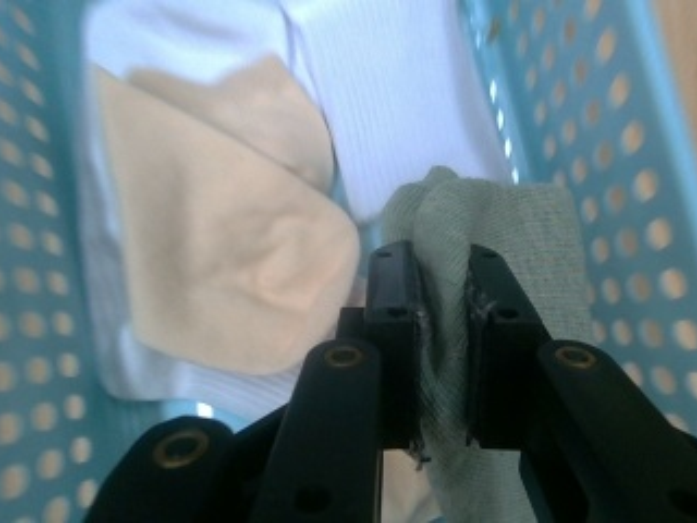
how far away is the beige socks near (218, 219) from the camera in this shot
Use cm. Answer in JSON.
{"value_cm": 18.0}
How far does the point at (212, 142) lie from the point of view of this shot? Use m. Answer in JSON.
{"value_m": 0.177}
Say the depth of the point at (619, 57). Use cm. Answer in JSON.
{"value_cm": 13.6}
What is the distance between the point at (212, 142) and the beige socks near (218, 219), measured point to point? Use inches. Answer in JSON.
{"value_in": 1.1}
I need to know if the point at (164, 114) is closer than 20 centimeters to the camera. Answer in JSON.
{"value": true}
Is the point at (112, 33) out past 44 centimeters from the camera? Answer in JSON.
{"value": false}
